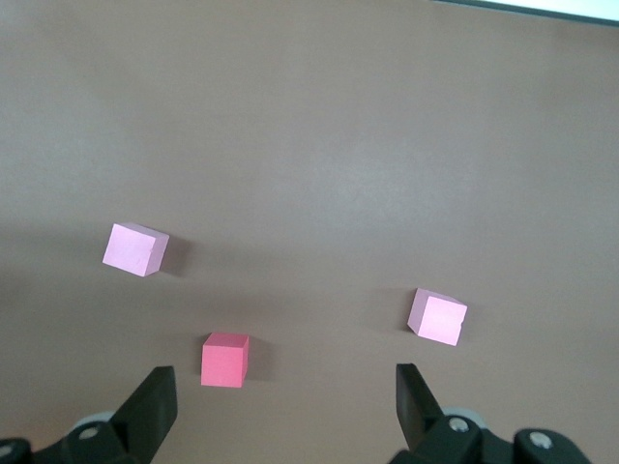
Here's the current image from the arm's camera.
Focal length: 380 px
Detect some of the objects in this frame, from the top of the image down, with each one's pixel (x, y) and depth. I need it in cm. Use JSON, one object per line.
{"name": "pink cube", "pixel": [134, 248], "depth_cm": 52.9}
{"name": "pink cube", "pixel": [433, 316], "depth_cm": 54.5}
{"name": "pink cube", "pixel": [224, 356], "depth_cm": 54.3}

